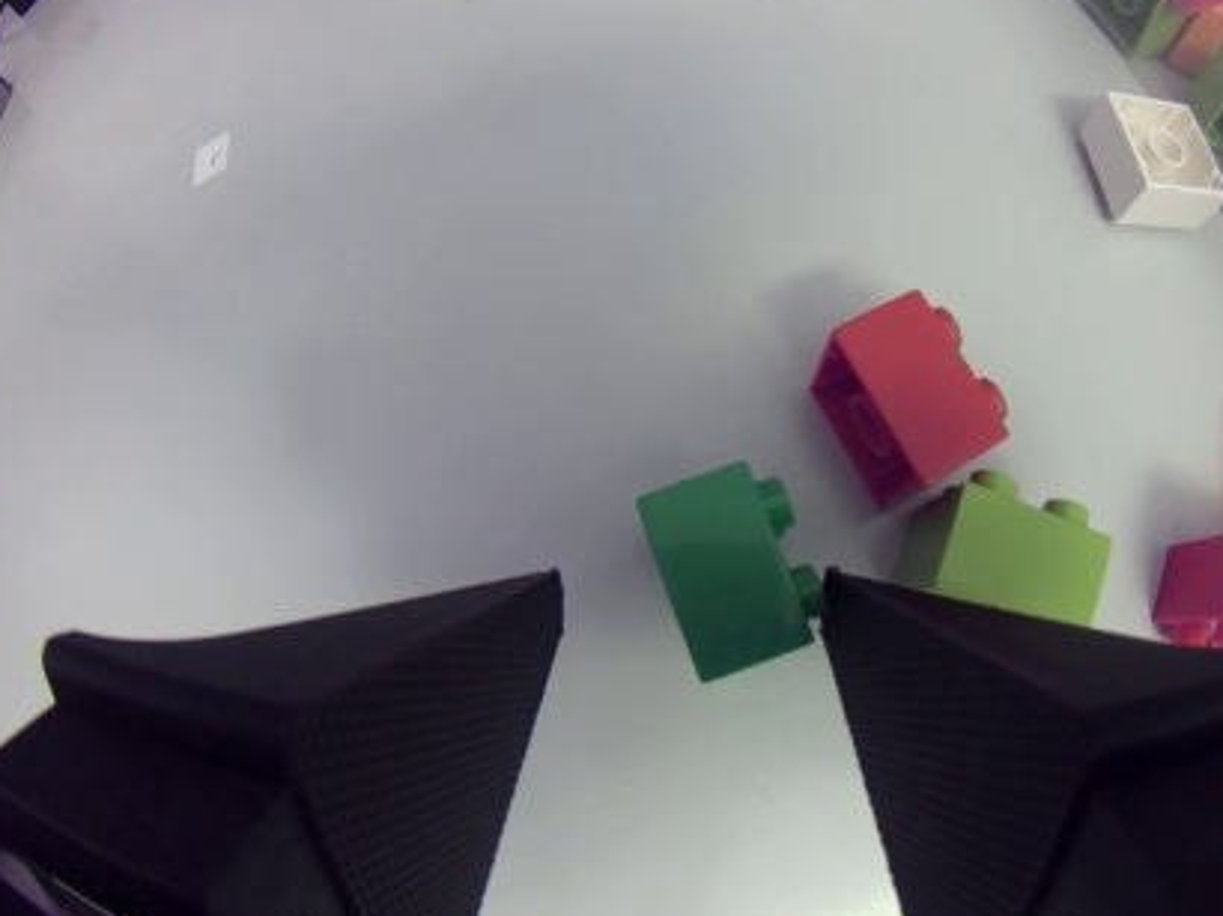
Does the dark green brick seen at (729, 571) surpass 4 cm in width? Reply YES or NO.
NO
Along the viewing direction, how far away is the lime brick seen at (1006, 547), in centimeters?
approx. 10.3 cm
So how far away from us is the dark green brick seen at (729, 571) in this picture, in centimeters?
approx. 11.5 cm
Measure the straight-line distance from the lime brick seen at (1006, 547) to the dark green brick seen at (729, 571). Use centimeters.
approx. 4.8 cm
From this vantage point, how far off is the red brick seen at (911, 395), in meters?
approx. 0.111 m
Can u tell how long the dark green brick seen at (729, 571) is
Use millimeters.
approx. 34 mm
